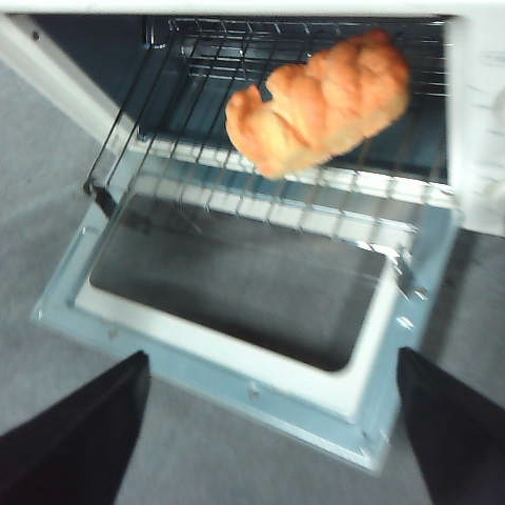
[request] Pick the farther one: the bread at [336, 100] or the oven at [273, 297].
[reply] oven
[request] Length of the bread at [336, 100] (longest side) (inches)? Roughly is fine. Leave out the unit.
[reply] 4
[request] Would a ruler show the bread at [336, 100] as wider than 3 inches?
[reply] no
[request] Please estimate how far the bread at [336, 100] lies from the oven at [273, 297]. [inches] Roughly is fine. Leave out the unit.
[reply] 6
